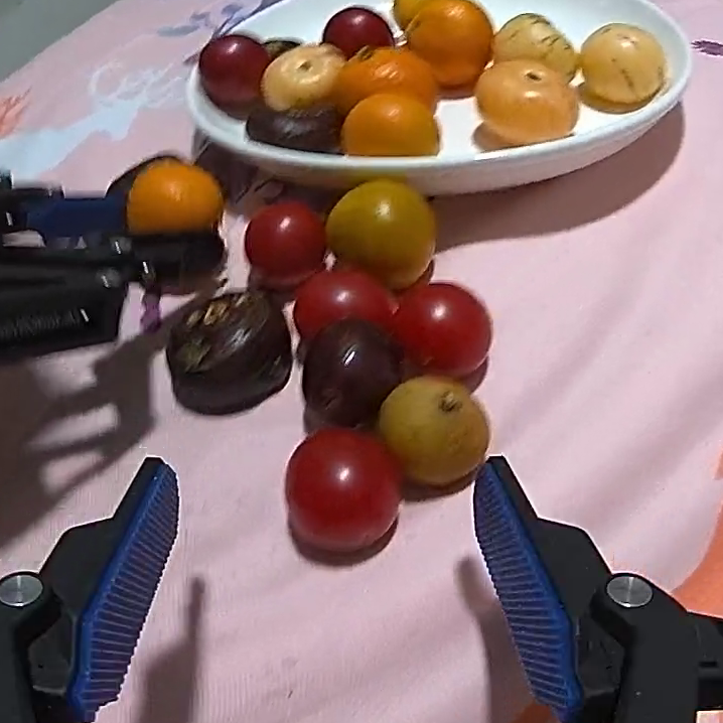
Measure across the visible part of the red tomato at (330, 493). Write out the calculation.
Real size ≈ 2.8 cm
Edge pixels: (284, 493), (402, 493)
Size in pixels = 402 - 284 = 118 px
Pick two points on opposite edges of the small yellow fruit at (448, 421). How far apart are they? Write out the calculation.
Real size ≈ 2.5 cm
Edge pixels: (393, 456), (479, 402)
Size in pixels = sqrt((479 - 393)^2 + (456 - 402)^2) = 102 px
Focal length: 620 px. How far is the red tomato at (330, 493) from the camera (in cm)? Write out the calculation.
Depth = focal length * real size / size in pixels = 620 * 2.8 / 118 = 14.7 cm
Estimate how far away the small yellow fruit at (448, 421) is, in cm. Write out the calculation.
Depth = focal length * real size / size in pixels = 620 * 2.5 / 102 = 15.2 cm
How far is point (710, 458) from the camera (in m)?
0.134
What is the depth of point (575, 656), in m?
0.065
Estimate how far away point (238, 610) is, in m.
0.143
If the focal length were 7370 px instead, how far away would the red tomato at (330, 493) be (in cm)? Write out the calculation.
Depth = focal length * real size / size in pixels = 7370 * 2.8 / 118 = 174.9 cm
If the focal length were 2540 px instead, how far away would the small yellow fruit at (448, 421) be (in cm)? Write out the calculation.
Depth = focal length * real size / size in pixels = 2540 * 2.5 / 102 = 62.3 cm
